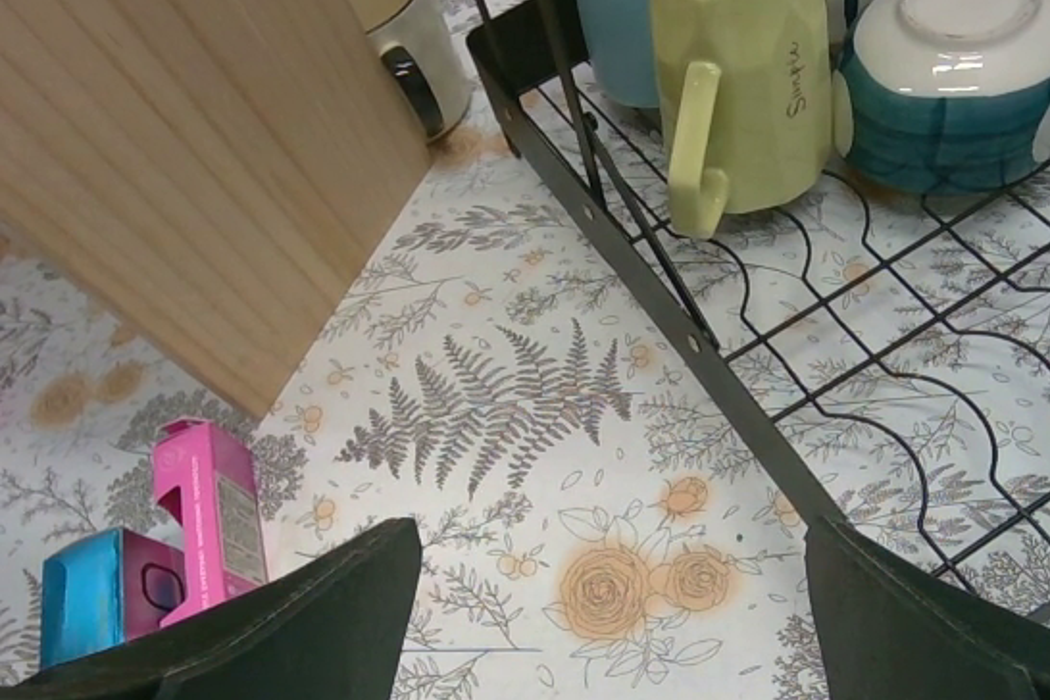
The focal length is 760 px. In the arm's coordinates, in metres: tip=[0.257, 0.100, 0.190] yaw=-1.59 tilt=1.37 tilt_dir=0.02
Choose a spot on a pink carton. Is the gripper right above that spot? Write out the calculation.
Pink carton: at (208, 508)
Spot straight below the gripper: (707, 694)
Offset right in the image ≈ -0.222 m
Offset up in the image ≈ 0.083 m
Image right, in the arm's axes = (cos(yaw), sin(yaw)) = (cos(-1.59), sin(-1.59)) = (-0.019, -1.000)
Image up, in the arm's axes = (-sin(yaw), cos(yaw)) = (1.000, -0.019)
Move = offset right × image right + offset up × image up = -0.222 × (-0.019, -1.000) + 0.083 × (1.000, -0.019) = (0.087, 0.220) m
Goal = tip + move = (0.257, 0.100) + (0.087, 0.220) = (0.344, 0.320) m
Distance to move = √(0.087² + 0.220²) = 0.237 m
Lined up (within 0.02 m)? 0.237 ≥ 0.02, so no
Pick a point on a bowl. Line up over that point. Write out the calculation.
Bowl: at (962, 75)
Spot straight below the gripper: (707, 694)
Offset right in the image ≈ 0.132 m
Offset up in the image ≈ 0.235 m
Image right, in the arm's axes = (cos(yaw), sin(yaw)) = (cos(-1.59), sin(-1.59)) = (-0.019, -1.000)
Image up, in the arm's axes = (-sin(yaw), cos(yaw)) = (1.000, -0.019)
Move = offset right × image right + offset up × image up = 0.132 × (-0.019, -1.000) + 0.235 × (1.000, -0.019) = (0.232, -0.136) m
Goal = tip + move = (0.257, 0.100) + (0.232, -0.136) = (0.489, -0.036) m
Distance to move = √(0.232² + (-0.136)²) = 0.269 m
Lined up already (within 0.02 m)? 0.269 ≥ 0.02, so no
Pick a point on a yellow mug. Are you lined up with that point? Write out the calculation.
Yellow mug: at (741, 85)
Spot straight below the gripper: (707, 694)
Offset right in the image ≈ 0.039 m
Offset up in the image ≈ 0.228 m
Image right, in the arm's axes = (cos(yaw), sin(yaw)) = (cos(-1.59), sin(-1.59)) = (-0.019, -1.000)
Image up, in the arm's axes = (-sin(yaw), cos(yaw)) = (1.000, -0.019)
Move = offset right × image right + offset up × image up = 0.039 × (-0.019, -1.000) + 0.228 × (1.000, -0.019) = (0.227, -0.043) m
Goal = tip + move = (0.257, 0.100) + (0.227, -0.043) = (0.484, 0.057) m
Distance to move = √(0.227² + (-0.043)²) = 0.231 m
Lined up (within 0.02 m)? 0.231 ≥ 0.02, so no
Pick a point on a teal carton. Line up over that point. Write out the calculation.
Teal carton: at (106, 595)
Spot straight below the gripper: (707, 694)
Offset right in the image ≈ -0.254 m
Offset up in the image ≈ 0.040 m
Image right, in the arm's axes = (cos(yaw), sin(yaw)) = (cos(-1.59), sin(-1.59)) = (-0.019, -1.000)
Image up, in the arm's axes = (-sin(yaw), cos(yaw)) = (1.000, -0.019)
Move = offset right × image right + offset up × image up = -0.254 × (-0.019, -1.000) + 0.040 × (1.000, -0.019) = (0.045, 0.253) m
Goal = tip + move = (0.257, 0.100) + (0.045, 0.253) = (0.302, 0.353) m
Distance to move = √(0.045² + 0.253²) = 0.257 m
Lined up already (within 0.02 m)? 0.257 ≥ 0.02, so no
